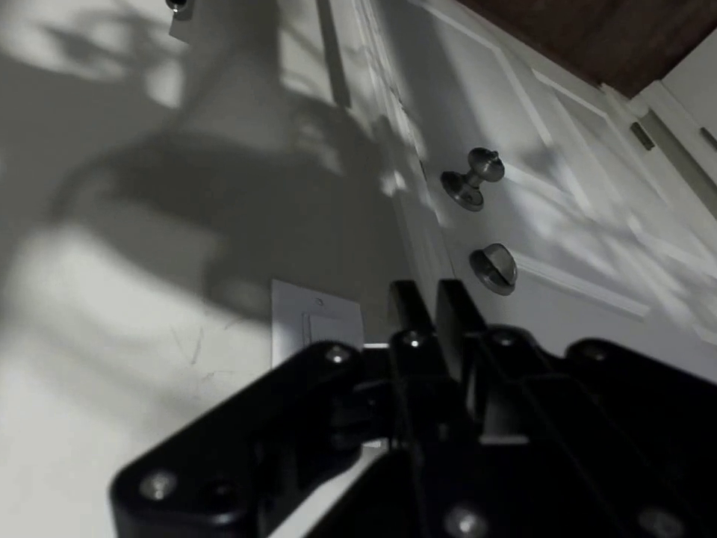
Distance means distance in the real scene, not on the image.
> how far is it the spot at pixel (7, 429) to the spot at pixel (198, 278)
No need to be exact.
~15 centimetres
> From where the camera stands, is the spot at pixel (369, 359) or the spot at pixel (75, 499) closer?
the spot at pixel (369, 359)
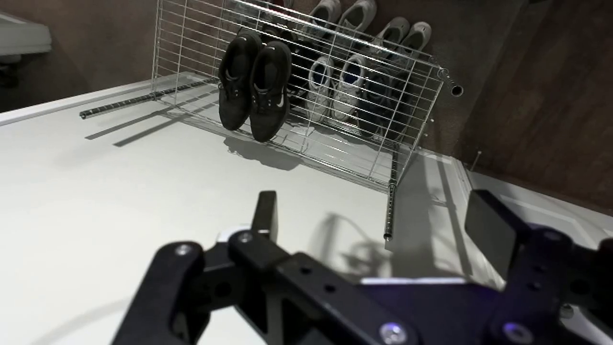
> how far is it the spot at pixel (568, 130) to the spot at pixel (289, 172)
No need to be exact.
~71 centimetres
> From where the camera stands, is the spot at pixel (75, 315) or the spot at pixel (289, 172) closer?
the spot at pixel (75, 315)
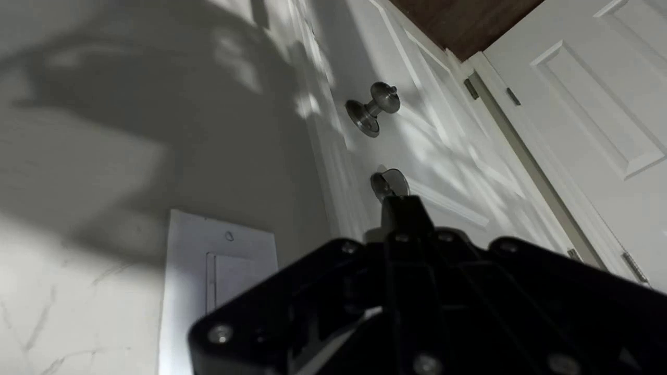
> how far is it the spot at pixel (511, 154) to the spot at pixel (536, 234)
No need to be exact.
~42 centimetres
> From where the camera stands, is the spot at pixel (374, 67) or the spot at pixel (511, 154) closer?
the spot at pixel (374, 67)
